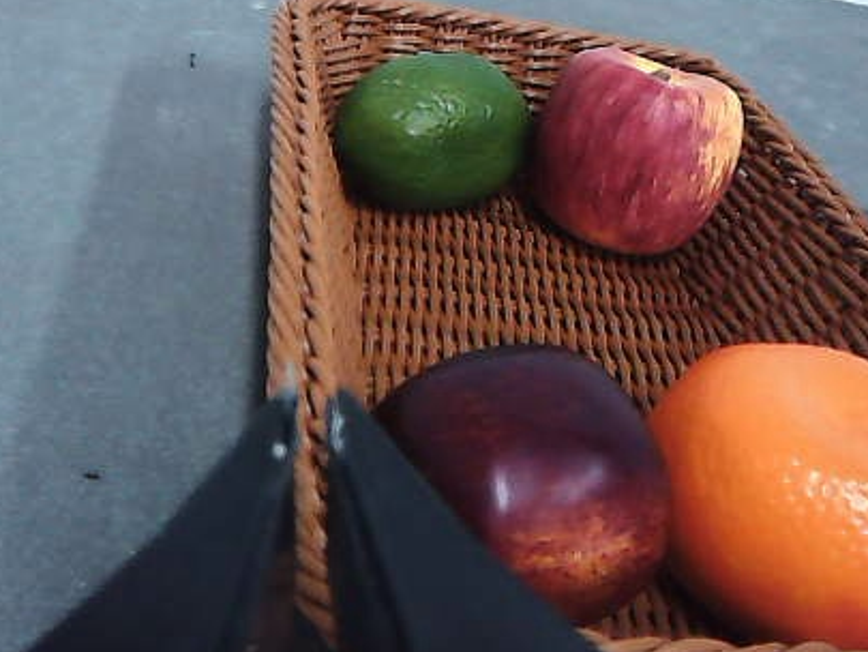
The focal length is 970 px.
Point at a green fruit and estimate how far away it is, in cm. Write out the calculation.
Location: (434, 127)
Edges: (432, 52), (432, 209)
Size in pixels = 209 - 52 = 157 px
Physical size: about 5.7 cm
Distance from the camera = focal length * physical size / size in pixels = 970 * 5.7 / 157 = 35.2 cm
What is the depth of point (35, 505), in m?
0.245
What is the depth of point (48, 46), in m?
0.449
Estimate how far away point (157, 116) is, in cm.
41.5
